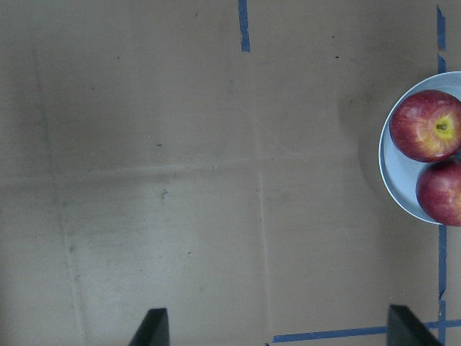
TCP lateral offset to the paler apple @ (430, 121): 17.3 cm to the right
gripper-frame up/down to the paler apple @ (430, 121): 10.2 cm up
the paler apple @ (430, 121) approach depth from the fingertips: 22.3 cm
